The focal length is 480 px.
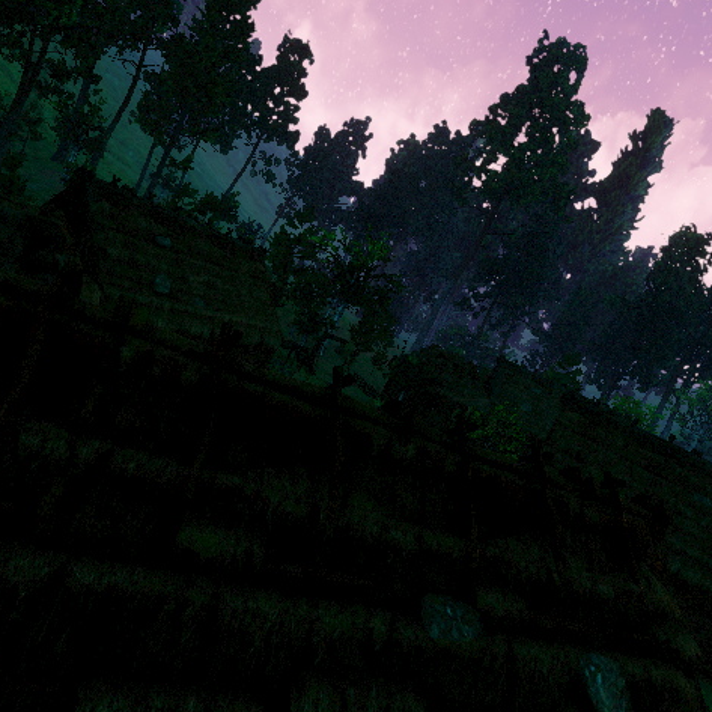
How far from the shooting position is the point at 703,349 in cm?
8009

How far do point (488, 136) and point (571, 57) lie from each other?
17252 millimetres

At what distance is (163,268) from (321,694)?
64.8 feet

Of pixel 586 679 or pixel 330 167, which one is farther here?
pixel 330 167

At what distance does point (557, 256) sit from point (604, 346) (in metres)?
16.2

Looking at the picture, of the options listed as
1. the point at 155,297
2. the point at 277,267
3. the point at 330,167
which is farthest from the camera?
the point at 330,167

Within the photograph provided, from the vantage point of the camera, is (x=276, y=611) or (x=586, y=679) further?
(x=586, y=679)

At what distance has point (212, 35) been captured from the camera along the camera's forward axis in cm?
5224

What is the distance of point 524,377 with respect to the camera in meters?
46.4

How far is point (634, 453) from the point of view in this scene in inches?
1002

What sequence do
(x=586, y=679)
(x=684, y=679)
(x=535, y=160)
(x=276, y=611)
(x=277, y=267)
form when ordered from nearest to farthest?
(x=276, y=611)
(x=586, y=679)
(x=684, y=679)
(x=277, y=267)
(x=535, y=160)

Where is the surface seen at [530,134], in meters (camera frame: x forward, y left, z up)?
(68.97, -25.60, 32.95)

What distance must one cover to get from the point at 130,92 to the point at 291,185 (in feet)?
89.7

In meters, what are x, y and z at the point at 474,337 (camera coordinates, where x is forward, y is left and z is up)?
(80.56, -19.46, 3.53)

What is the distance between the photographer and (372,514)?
21.0 ft

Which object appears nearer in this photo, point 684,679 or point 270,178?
point 684,679

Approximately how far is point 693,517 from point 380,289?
33359 mm

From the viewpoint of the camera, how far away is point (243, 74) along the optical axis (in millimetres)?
59314

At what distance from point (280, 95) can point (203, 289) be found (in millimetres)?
52817

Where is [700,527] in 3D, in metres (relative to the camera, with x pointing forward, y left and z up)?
(22.91, -15.24, -7.41)

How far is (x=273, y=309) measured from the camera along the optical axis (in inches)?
1134

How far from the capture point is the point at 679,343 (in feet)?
249

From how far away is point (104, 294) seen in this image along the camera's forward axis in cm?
1817
